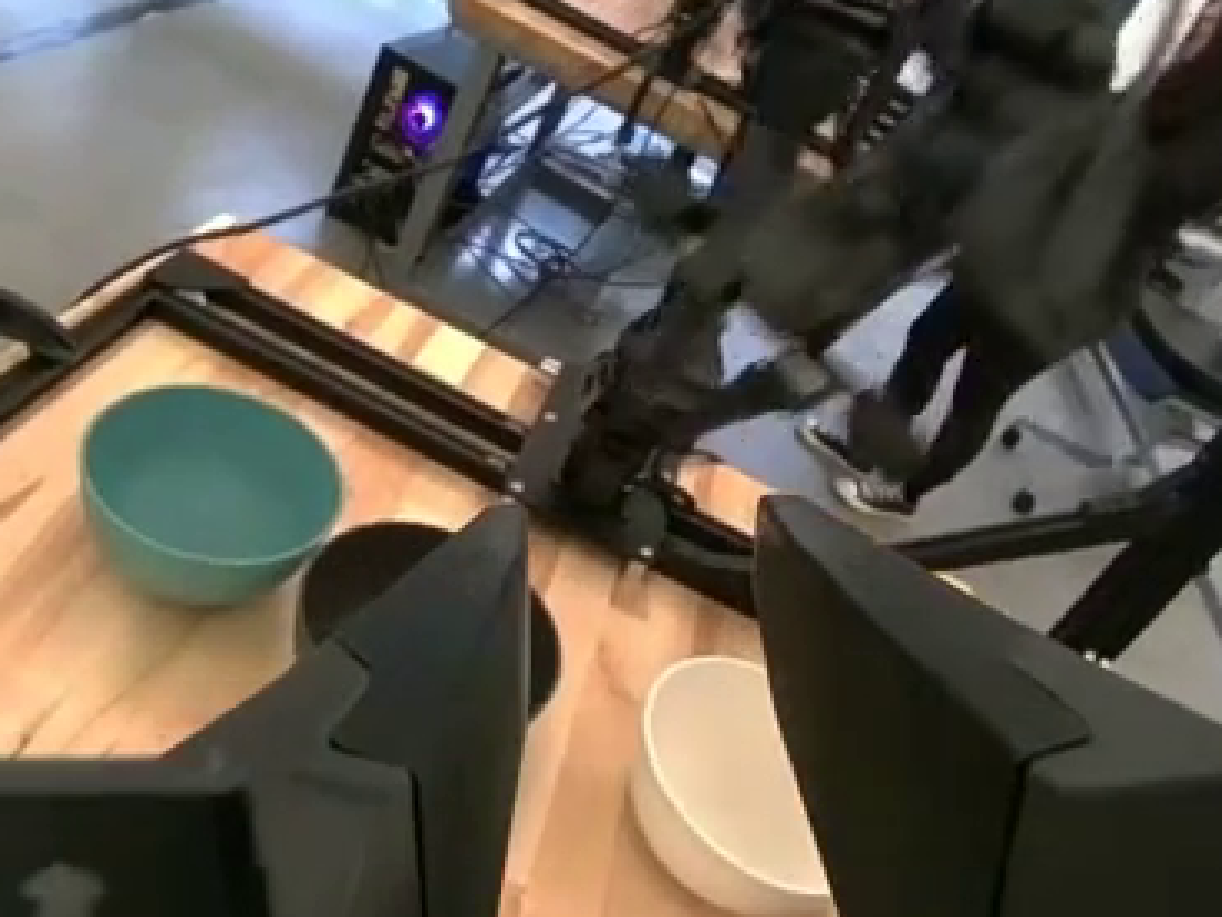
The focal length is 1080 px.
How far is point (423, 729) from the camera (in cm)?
6.2
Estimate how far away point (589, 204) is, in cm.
323.5
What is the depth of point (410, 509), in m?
0.769
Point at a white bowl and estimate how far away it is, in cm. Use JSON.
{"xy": [732, 802], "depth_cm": 64.2}
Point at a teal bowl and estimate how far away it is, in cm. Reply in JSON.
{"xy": [214, 483], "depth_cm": 66.2}
